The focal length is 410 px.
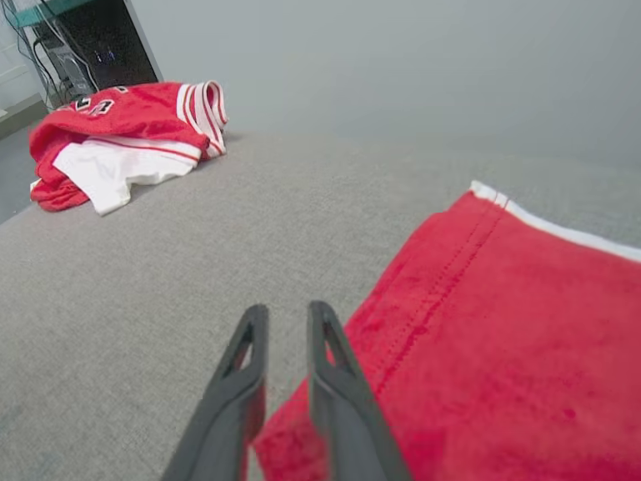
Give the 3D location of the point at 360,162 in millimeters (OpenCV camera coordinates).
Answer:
(32, -64, 353)

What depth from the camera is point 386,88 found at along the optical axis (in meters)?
0.664

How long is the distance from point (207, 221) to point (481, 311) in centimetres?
22.5

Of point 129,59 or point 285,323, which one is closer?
point 285,323

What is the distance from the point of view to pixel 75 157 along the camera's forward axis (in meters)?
0.411

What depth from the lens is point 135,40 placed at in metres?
1.666

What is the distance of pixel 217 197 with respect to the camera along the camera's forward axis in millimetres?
342

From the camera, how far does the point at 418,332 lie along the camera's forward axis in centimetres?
13.8

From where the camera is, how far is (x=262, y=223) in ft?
0.962

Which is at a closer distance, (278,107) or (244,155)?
(244,155)

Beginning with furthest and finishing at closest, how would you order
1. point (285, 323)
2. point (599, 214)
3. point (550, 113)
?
point (550, 113) > point (599, 214) > point (285, 323)

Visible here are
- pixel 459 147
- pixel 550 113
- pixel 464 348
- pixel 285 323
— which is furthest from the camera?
pixel 459 147

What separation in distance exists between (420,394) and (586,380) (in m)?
0.046

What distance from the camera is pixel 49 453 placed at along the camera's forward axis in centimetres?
17.9

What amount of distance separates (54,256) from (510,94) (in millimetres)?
563

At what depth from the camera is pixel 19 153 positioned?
1.967 metres

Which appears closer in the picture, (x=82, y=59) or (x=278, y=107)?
(x=278, y=107)

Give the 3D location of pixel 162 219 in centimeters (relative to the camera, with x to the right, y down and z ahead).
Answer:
(-13.0, -1.7, 32.9)

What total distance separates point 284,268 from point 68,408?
14.1cm

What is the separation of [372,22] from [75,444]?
0.624 metres

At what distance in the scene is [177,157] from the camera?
407 millimetres

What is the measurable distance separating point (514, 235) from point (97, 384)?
0.212 meters

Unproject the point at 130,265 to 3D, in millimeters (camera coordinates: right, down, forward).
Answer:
(-138, 18, 285)
